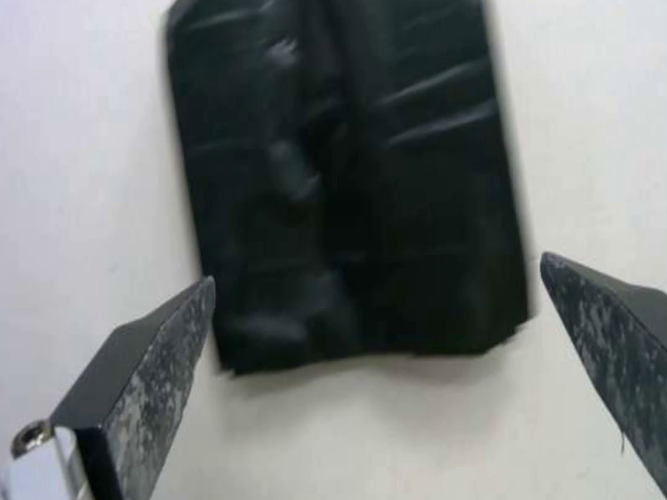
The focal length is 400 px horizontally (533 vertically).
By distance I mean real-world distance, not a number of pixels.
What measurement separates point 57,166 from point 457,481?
55.8cm

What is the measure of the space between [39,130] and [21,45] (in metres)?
0.076

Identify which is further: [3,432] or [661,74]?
[3,432]

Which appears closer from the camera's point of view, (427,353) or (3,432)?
(427,353)

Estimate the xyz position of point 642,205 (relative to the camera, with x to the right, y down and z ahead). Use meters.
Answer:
(0.278, -0.030, 0.345)

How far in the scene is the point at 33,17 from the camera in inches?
18.54

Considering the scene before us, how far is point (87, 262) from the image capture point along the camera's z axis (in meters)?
0.522

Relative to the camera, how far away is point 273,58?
1.168 ft

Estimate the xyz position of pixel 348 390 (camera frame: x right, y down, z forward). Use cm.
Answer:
(1.7, 12.0, 46.1)

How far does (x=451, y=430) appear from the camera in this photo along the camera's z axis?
0.437 metres

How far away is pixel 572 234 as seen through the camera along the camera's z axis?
36.5 cm

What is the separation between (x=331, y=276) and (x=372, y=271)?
4.2cm

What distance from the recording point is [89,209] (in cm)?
50.5

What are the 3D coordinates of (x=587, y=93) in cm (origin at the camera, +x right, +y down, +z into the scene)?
(22.6, -10.4, 34.1)

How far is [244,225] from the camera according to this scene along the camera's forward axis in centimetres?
39.6

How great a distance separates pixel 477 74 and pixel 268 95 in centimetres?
18.2

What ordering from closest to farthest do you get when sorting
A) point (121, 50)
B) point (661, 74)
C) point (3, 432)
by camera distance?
point (661, 74)
point (121, 50)
point (3, 432)

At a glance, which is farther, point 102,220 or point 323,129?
point 102,220

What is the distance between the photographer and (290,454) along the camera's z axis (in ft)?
1.642

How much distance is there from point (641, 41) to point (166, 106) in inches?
18.39

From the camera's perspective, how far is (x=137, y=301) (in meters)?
0.514

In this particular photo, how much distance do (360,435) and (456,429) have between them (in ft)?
0.358

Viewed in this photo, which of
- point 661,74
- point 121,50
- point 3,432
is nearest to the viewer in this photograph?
point 661,74
